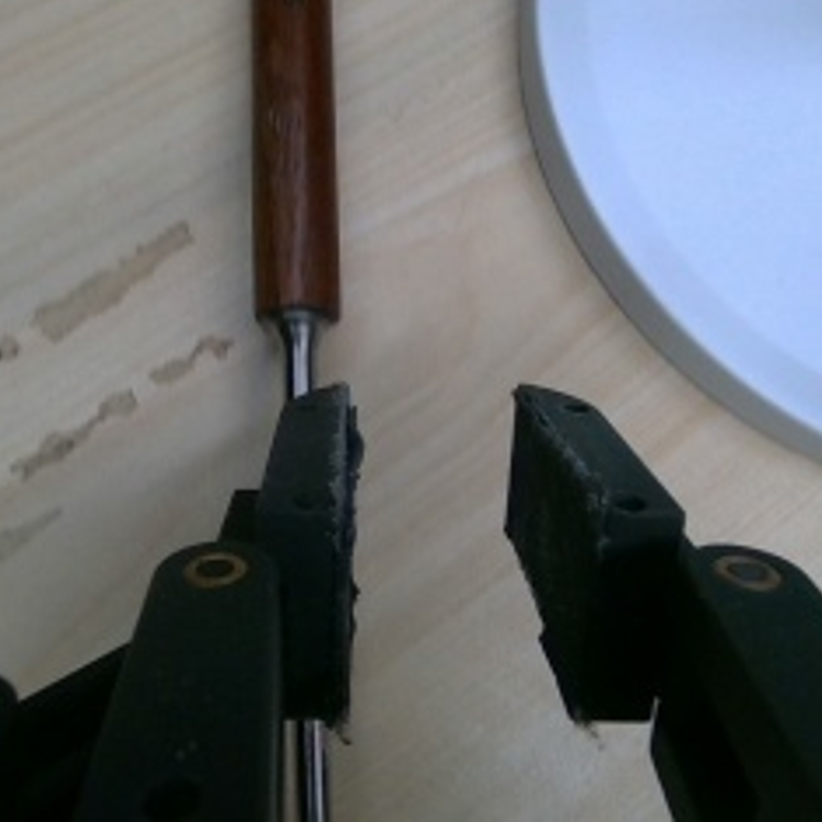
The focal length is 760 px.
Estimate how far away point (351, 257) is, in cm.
16.6
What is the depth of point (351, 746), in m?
0.147
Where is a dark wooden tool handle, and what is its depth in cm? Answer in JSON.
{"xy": [299, 285], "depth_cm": 14.8}
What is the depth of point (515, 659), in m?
0.152
